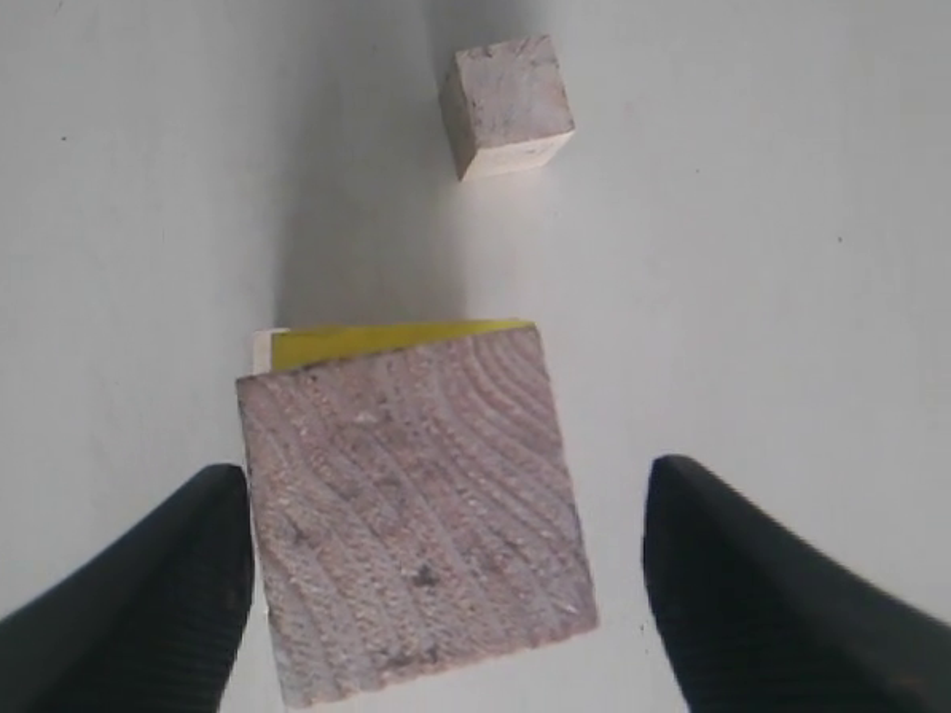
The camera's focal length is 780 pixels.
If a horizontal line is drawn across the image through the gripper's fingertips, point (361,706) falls below it.
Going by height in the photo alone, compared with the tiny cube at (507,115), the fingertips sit lower.
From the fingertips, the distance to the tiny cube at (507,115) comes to 0.20 metres.
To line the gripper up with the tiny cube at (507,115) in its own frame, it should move 0.03 metres to the right and 0.04 metres up.
